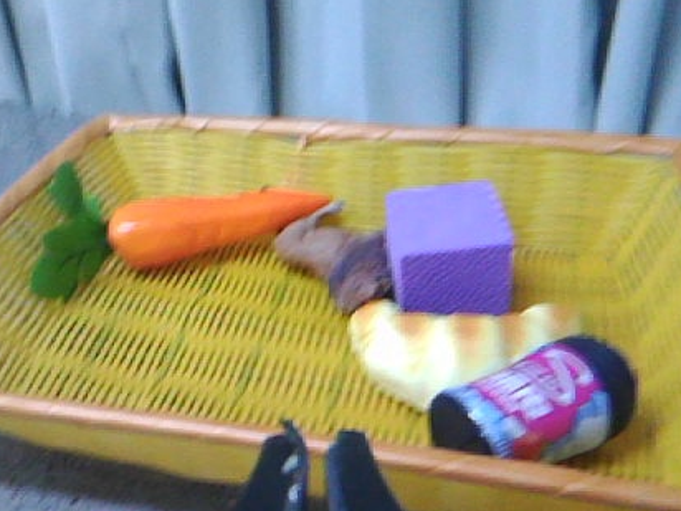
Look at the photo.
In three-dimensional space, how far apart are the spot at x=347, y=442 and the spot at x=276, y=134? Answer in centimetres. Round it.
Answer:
45
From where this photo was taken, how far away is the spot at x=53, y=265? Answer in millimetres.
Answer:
463
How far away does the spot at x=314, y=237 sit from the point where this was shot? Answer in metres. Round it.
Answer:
0.49
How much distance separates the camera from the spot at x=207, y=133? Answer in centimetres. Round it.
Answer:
55
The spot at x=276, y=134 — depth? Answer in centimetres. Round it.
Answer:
54
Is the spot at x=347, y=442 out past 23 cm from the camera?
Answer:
No
